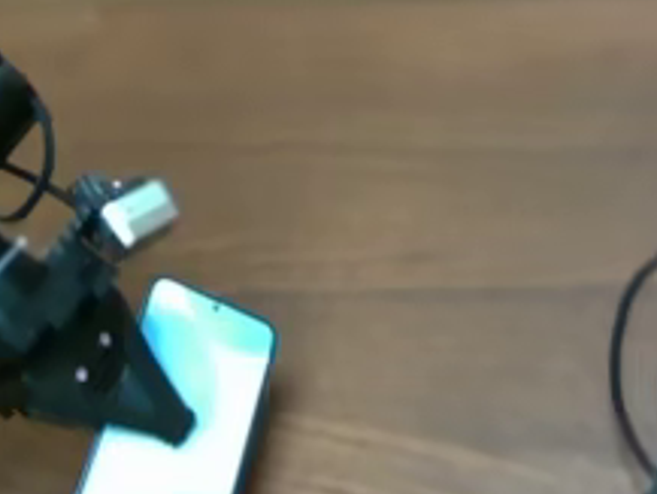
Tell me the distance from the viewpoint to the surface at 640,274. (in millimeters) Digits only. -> 585
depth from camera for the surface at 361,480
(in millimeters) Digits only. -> 538
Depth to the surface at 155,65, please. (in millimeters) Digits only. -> 798
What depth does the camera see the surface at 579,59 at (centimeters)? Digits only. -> 70.0
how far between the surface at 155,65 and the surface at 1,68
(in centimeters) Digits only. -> 32.8
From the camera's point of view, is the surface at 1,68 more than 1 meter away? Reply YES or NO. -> NO
